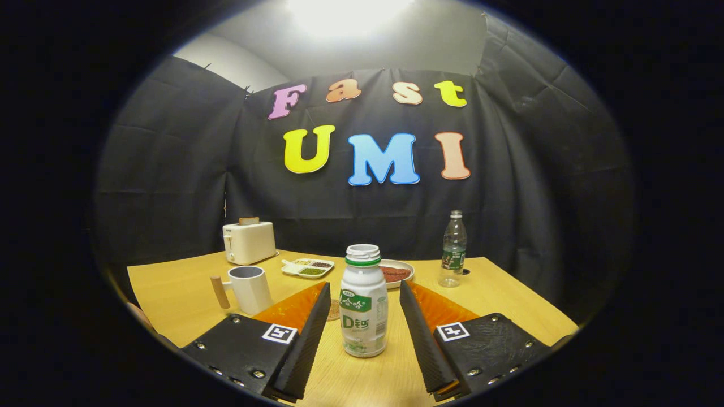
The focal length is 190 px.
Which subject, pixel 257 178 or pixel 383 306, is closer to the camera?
pixel 383 306

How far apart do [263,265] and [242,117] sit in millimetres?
1556

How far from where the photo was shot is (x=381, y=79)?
96.8cm

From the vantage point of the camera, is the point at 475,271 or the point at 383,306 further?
the point at 475,271

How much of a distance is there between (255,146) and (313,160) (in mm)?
607

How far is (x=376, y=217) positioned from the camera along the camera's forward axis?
3.245 feet

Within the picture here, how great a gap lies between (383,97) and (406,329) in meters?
1.283

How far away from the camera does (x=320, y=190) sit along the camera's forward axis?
1055 mm

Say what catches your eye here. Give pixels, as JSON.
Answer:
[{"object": "table", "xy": [169, 294]}, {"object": "bright ceiling light", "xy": [348, 14]}]

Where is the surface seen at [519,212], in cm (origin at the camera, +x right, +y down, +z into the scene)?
(82.8, 0.9, 75.7)

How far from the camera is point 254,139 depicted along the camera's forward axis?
3.911ft

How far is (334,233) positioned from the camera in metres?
1.038

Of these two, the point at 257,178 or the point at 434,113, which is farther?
the point at 257,178

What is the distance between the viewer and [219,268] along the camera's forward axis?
56.8 centimetres

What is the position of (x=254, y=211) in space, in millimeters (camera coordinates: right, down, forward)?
(-805, 7, 1160)

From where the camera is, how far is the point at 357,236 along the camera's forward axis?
3.314ft

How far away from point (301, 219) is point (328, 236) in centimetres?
21.5

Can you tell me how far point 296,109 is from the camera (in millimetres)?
1125
